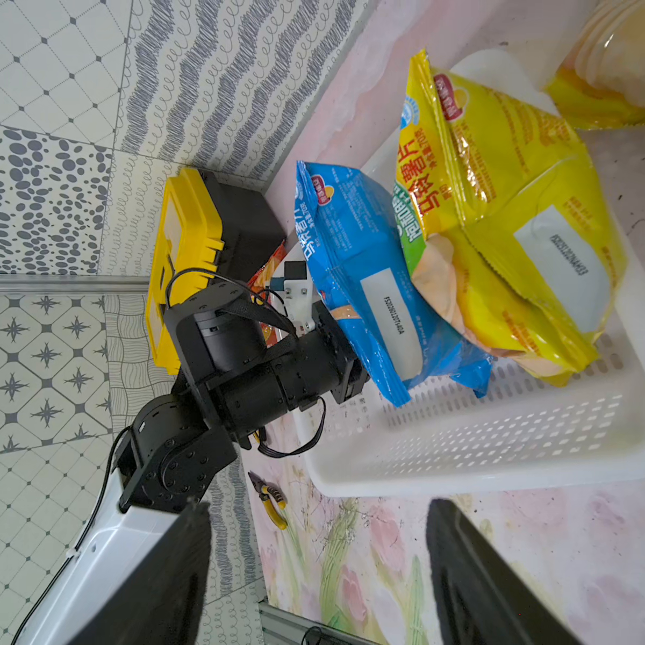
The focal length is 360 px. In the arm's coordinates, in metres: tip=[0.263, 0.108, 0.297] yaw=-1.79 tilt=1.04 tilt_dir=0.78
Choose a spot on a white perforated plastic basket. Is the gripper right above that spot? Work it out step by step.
White perforated plastic basket: at (608, 428)
Where the gripper would land: (619, 408)
Error right in the picture ≈ -0.001 m
Error up in the picture ≈ -0.009 m
Picture right, in the arm's axes = (cos(yaw), sin(yaw)) = (cos(-1.79), sin(-1.79)) = (-0.217, -0.976)
Picture up, in the arm's axes = (-sin(yaw), cos(yaw)) = (0.976, -0.217)
Move = error right × picture right + error up × picture up = -0.001 × (-0.217, -0.976) + (-0.009) × (0.976, -0.217) = (-0.009, 0.003) m
Target = tip + move = (0.263, 0.108) + (-0.009, 0.003) = (0.254, 0.111) m
Distance to move = √((-0.009)² + 0.003²) = 0.009 m
Lined up (within 0.02 m)? 0.009 < 0.02, so yes
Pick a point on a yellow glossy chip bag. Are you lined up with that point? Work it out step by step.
Yellow glossy chip bag: at (508, 231)
Where the gripper would land: (619, 408)
Error right in the picture ≈ -0.014 m
Error up in the picture ≈ 0.092 m
Picture right, in the arm's axes = (cos(yaw), sin(yaw)) = (cos(-1.79), sin(-1.79)) = (-0.217, -0.976)
Picture up, in the arm's axes = (-sin(yaw), cos(yaw)) = (0.976, -0.217)
Move = error right × picture right + error up × picture up = -0.014 × (-0.217, -0.976) + 0.092 × (0.976, -0.217) = (0.093, -0.006) m
Target = tip + move = (0.263, 0.108) + (0.093, -0.006) = (0.356, 0.102) m
Distance to move = √(0.093² + (-0.006)²) = 0.093 m
Lined up (within 0.02 m)? 0.093 ≥ 0.02, so no
